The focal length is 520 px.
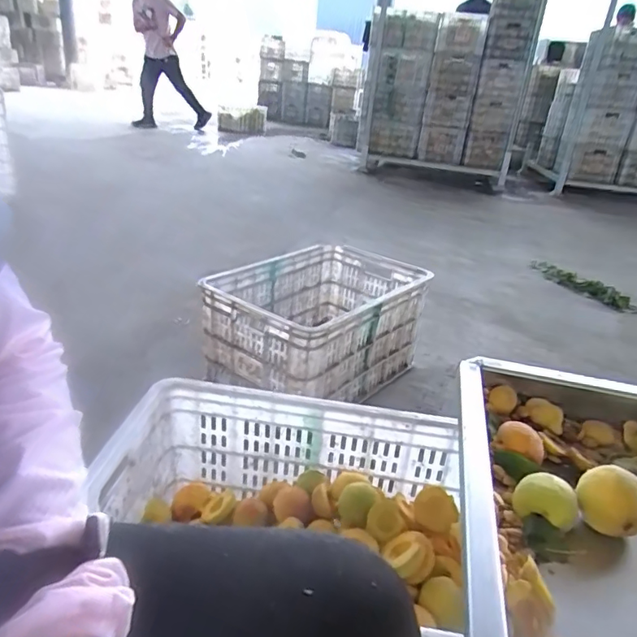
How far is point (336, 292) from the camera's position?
5.410 ft

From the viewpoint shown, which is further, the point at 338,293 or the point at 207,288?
the point at 338,293

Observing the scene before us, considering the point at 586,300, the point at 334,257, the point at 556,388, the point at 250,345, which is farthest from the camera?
the point at 586,300

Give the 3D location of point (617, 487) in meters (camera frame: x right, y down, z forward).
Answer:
(0.245, 0.138, 0.422)

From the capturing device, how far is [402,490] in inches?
33.45

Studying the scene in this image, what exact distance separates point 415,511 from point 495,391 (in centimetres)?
33.4

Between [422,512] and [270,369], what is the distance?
0.47 m

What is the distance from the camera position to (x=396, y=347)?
1403mm

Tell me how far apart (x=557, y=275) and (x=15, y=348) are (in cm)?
244.8

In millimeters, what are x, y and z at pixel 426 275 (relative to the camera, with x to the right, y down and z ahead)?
(300, -118, 1426)

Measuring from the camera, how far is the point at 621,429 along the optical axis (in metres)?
0.56

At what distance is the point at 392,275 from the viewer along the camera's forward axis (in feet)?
4.88

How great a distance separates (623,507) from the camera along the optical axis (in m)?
0.41

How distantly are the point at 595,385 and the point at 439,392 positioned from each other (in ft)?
2.87

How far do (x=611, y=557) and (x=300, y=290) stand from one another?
118.8 centimetres

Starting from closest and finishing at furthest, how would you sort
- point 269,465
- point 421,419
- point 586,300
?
1. point 421,419
2. point 269,465
3. point 586,300

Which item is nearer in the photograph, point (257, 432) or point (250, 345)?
point (257, 432)

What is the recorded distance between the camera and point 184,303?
1.72 m

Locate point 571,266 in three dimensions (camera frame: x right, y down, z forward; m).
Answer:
(1.215, -0.251, 2.477)

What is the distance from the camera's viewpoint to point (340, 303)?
167.3 centimetres

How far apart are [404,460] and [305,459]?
161mm

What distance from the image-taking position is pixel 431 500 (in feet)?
2.65

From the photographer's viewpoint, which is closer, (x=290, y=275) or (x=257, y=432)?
(x=257, y=432)
